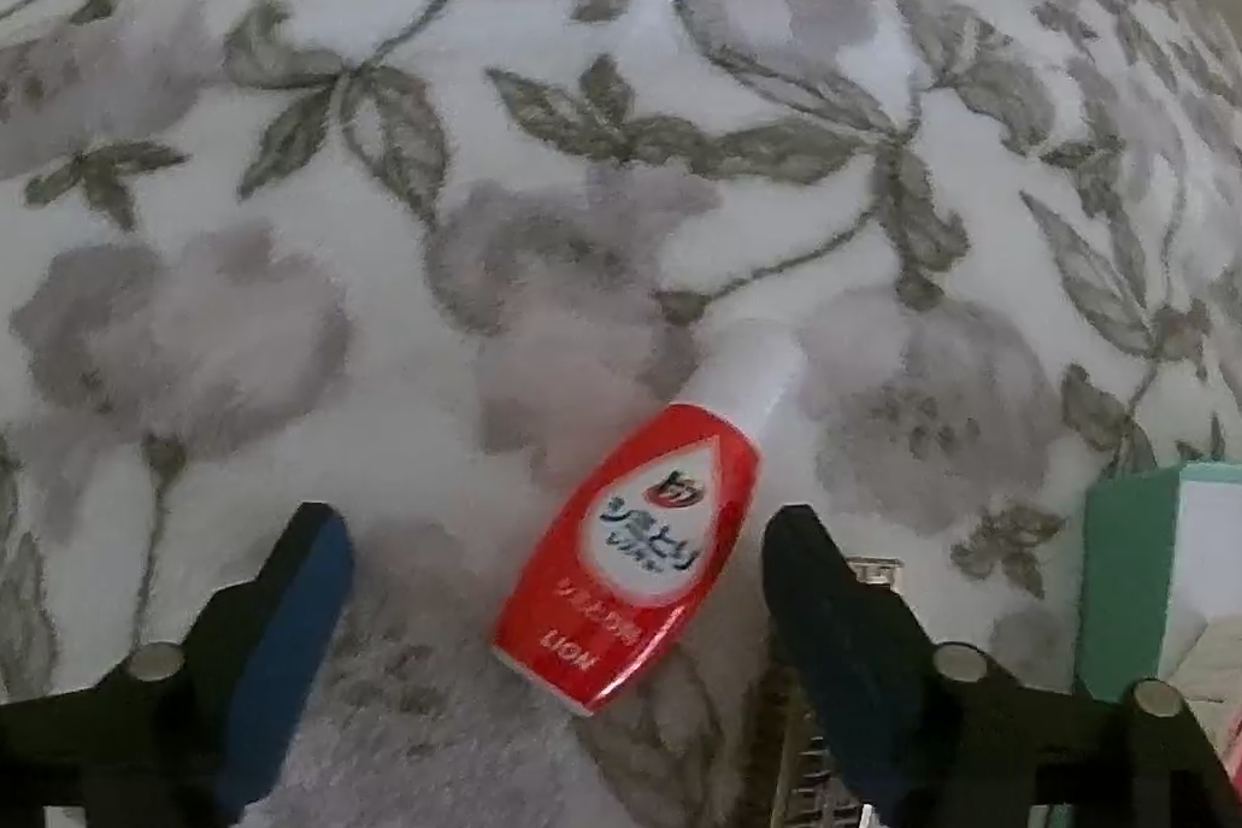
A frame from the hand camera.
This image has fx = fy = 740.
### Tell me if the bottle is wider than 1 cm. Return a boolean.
true

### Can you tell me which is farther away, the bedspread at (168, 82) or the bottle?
bedspread

